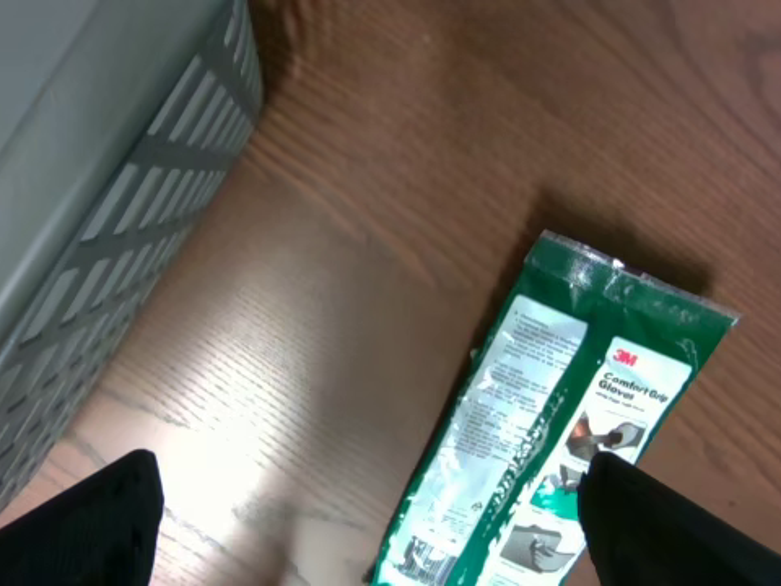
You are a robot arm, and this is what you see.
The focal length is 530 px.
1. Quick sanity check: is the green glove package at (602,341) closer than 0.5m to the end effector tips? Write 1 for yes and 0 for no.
1
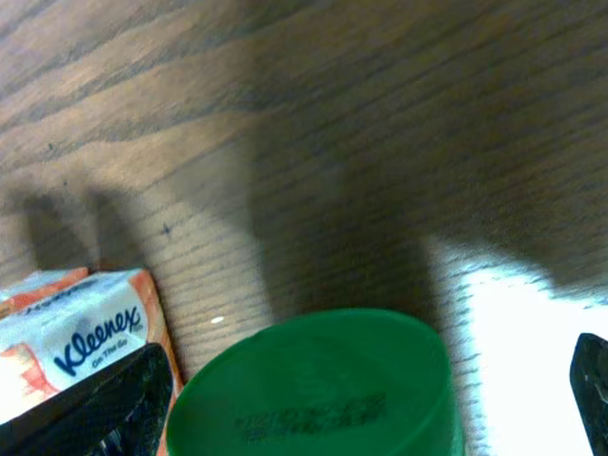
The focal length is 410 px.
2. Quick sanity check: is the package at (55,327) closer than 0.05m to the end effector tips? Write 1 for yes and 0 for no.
0
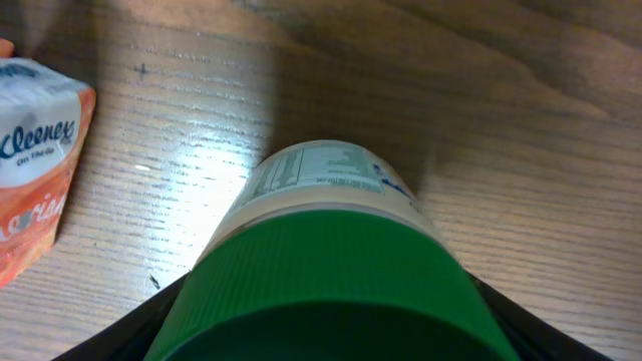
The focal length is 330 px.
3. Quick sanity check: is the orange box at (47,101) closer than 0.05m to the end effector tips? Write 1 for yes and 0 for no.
0
